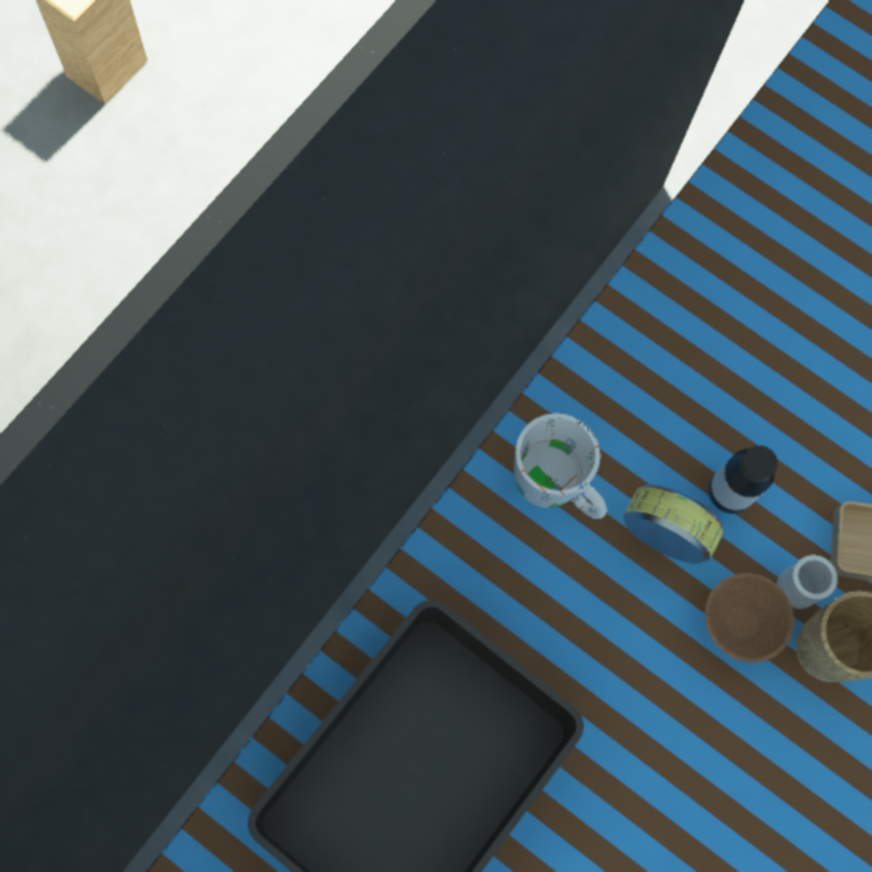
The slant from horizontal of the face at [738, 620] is 0 degrees.
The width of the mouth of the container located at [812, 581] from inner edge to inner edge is 30 mm.
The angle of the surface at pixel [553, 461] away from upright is 90 degrees.
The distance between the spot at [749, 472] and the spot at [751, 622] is 152 mm.
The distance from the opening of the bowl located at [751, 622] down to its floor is 25 mm.
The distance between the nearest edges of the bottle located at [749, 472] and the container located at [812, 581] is 66 mm.
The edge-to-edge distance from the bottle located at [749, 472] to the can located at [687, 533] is 30 mm.
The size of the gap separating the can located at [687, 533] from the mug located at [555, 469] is 16 mm.
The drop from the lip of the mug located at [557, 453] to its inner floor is 69 mm.
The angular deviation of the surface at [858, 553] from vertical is 90 degrees.
